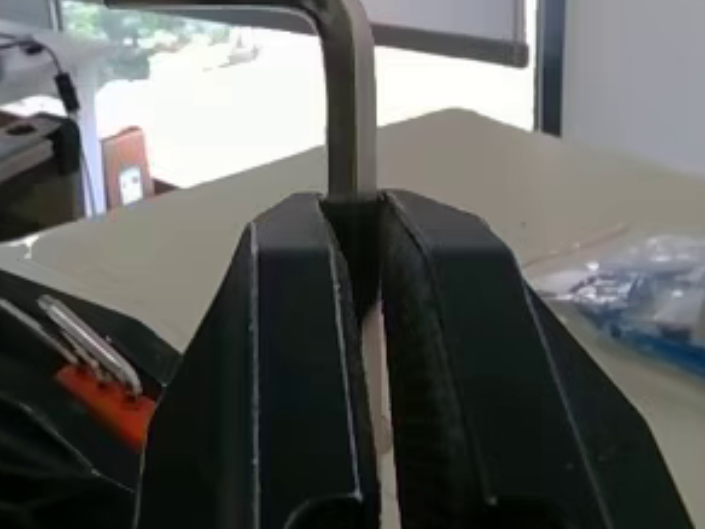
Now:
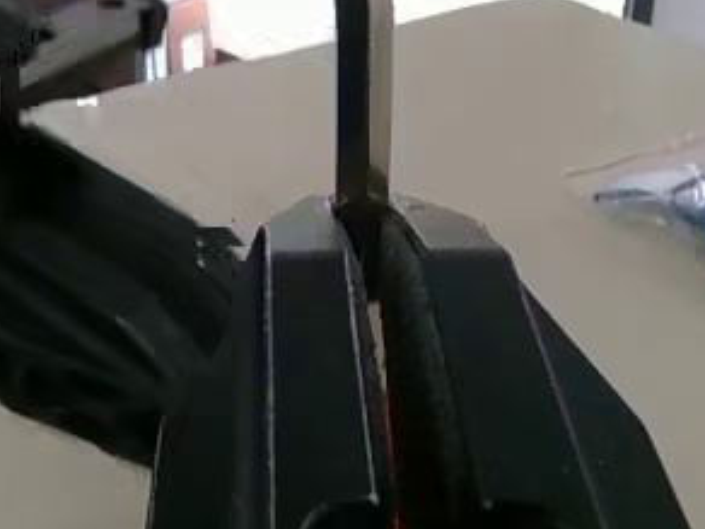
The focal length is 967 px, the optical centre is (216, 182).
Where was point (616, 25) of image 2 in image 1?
[528, 136]
